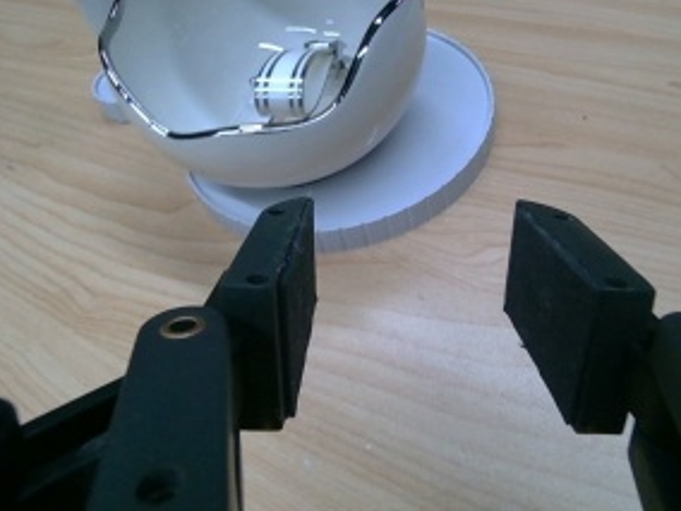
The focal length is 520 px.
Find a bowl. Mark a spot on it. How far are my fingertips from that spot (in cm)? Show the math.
Where the fingertips would meet: pixel (412, 253), depth ≈ 11.2 cm
Bowl: pixel (264, 34), depth ≈ 27.3 cm
Ahead = object depth - fingertip depth = 27.3 - 11.2 = 16.1 cm
Right of the fingertips ≈ -6.4 cm
Down from the fingertips ≈ -10.5 cm
Distance = √(ahead² + right² + down²) = √(16.1² + (-6.4)² + (-10.5)²) = 20.3 cm
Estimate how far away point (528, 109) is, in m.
0.278
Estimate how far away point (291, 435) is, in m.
0.191
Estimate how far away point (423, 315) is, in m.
0.212
